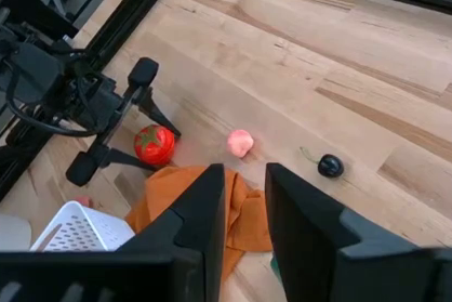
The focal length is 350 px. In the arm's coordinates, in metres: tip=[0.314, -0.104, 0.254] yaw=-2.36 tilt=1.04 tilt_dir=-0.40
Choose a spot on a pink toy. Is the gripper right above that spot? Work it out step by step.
Pink toy: pixel (241, 142)
Spot straight below the gripper: (395, 278)
Offset right in the picture ≈ -0.127 m
Offset up in the picture ≈ 0.156 m
Picture right, in the arm's axes = (cos(yaw), sin(yaw)) = (cos(-2.36), sin(-2.36)) = (-0.710, -0.704)
Picture up, in the arm's axes = (-sin(yaw), cos(yaw)) = (0.704, -0.710)
Move = offset right × picture right + offset up × picture up = -0.127 × (-0.710, -0.704) + 0.156 × (0.704, -0.710) = (0.200, -0.021) m
Target = tip + move = (0.314, -0.104) + (0.200, -0.021) = (0.514, -0.125) m
Length of the move = √(0.200² + (-0.021)²) = 0.201 m
Lined up (within 0.02 m)? 0.201 ≥ 0.02, so no
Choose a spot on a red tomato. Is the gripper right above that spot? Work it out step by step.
Red tomato: pixel (155, 139)
Spot straight below the gripper: (395, 278)
Offset right in the picture ≈ -0.245 m
Offset up in the picture ≈ 0.183 m
Picture right, in the arm's axes = (cos(yaw), sin(yaw)) = (cos(-2.36), sin(-2.36)) = (-0.710, -0.704)
Picture up, in the arm's axes = (-sin(yaw), cos(yaw)) = (0.704, -0.710)
Move = offset right × picture right + offset up × picture up = -0.245 × (-0.710, -0.704) + 0.183 × (0.704, -0.710) = (0.303, 0.043) m
Target = tip + move = (0.314, -0.104) + (0.303, 0.043) = (0.617, -0.061) m
Length of the move = √(0.303² + 0.043²) = 0.306 m
Lined up (within 0.02 m)? 0.306 ≥ 0.02, so no
